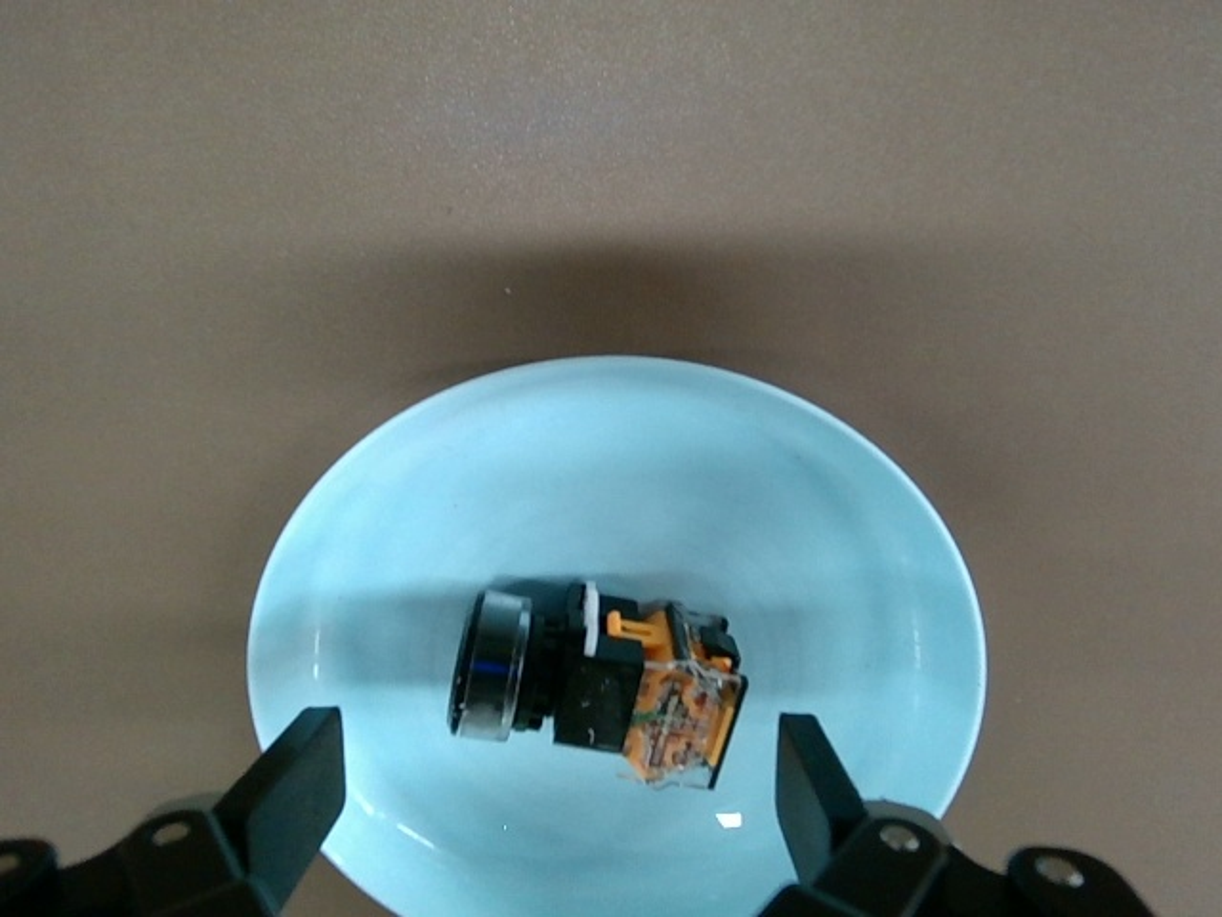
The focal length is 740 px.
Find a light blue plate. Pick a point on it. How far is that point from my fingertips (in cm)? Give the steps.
Where the fingertips would meet: at (566, 730), depth ≈ 16.4 cm
Light blue plate: at (655, 478), depth ≈ 18.4 cm
Ahead = object depth - fingertip depth = 18.4 - 16.4 = 2.0 cm
Right of the fingertips ≈ 2.1 cm
Down from the fingertips ≈ -5.6 cm
Straight-line distance = sqrt(ahead^2 + right^2 + down^2) = sqrt(2.0^2 + 2.1^2 + (-5.6)^2) = 6.3 cm
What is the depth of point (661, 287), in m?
0.171
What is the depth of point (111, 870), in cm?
10.1
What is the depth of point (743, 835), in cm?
21.9
